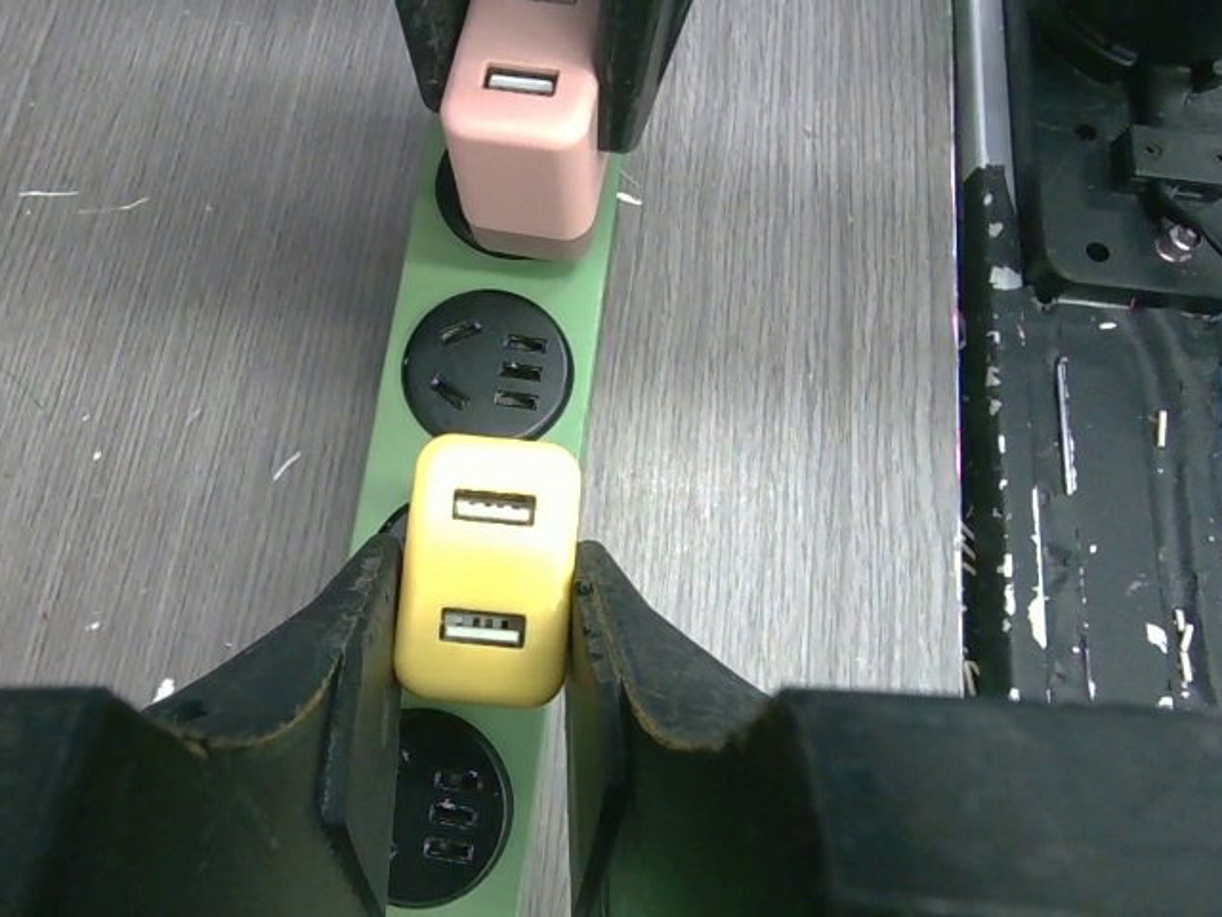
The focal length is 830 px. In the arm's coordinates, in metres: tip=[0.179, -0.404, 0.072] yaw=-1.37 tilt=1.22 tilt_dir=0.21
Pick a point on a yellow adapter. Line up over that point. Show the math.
Yellow adapter: at (495, 505)
Where the gripper would land: (478, 562)
Gap right in the picture ≈ 0.004 m
Gap up in the picture ≈ 0.002 m
Picture right, in the arm's axes = (cos(yaw), sin(yaw)) = (cos(-1.37), sin(-1.37)) = (0.199, -0.980)
Picture up, in the arm's axes = (-sin(yaw), cos(yaw)) = (0.980, 0.199)
Move = gap right × picture right + gap up × picture up = 0.004 × (0.199, -0.980) + 0.002 × (0.980, 0.199) = (0.003, -0.004) m
Goal = tip + move = (0.179, -0.404) + (0.003, -0.004) = (0.182, -0.408) m
Length of the move = √(0.003² + (-0.004)²) = 0.005 m
Lined up to begin with (within 0.02 m)? 0.005 < 0.02, so yes
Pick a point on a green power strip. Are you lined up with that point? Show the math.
Green power strip: at (449, 268)
Where the gripper would land: (478, 562)
Gap right in the picture ≈ -0.007 m
Gap up in the picture ≈ 0.069 m
Picture right, in the arm's axes = (cos(yaw), sin(yaw)) = (cos(-1.37), sin(-1.37)) = (0.199, -0.980)
Picture up, in the arm's axes = (-sin(yaw), cos(yaw)) = (0.980, 0.199)
Move = gap right × picture right + gap up × picture up = -0.007 × (0.199, -0.980) + 0.069 × (0.980, 0.199) = (0.066, 0.021) m
Goal = tip + move = (0.179, -0.404) + (0.066, 0.021) = (0.245, -0.383) m
Length of the move = √(0.066² + 0.021²) = 0.069 m
Lined up (within 0.02 m)? 0.069 ≥ 0.02, so no
